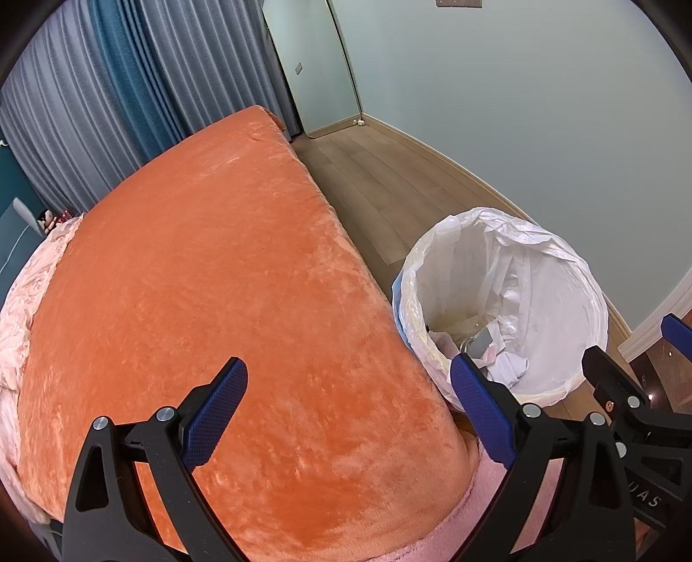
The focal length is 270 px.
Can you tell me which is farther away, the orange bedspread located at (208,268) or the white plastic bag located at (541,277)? the orange bedspread
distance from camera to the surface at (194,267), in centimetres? approximately 42.7 centimetres
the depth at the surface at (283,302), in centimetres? approximately 33.6 centimetres
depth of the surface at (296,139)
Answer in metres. approximately 1.900 metres
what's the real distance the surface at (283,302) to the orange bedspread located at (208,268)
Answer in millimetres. approximately 183 millimetres
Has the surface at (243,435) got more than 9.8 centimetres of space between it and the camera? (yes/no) yes
